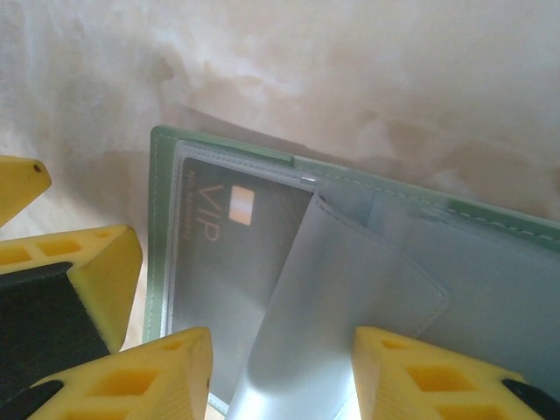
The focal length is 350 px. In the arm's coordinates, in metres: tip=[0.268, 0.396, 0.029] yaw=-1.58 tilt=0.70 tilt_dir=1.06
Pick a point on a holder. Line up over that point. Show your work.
Holder: at (507, 280)
Going straight down, the gripper lands at: (296, 334)
Gap right in the image ≈ 0.050 m
Gap up in the image ≈ 0.023 m
Image right, in the arm's axes = (cos(yaw), sin(yaw)) = (cos(-1.58), sin(-1.58)) = (-0.009, -1.000)
Image up, in the arm's axes = (-sin(yaw), cos(yaw)) = (1.000, -0.009)
Move = gap right × image right + gap up × image up = 0.050 × (-0.009, -1.000) + 0.023 × (1.000, -0.009) = (0.023, -0.050) m
New position = tip + move = (0.268, 0.396) + (0.023, -0.050) = (0.291, 0.346) m
Distance to move = √(0.023² + (-0.050)²) = 0.055 m
Already lined up (within 0.02 m)? 0.055 ≥ 0.02, so no
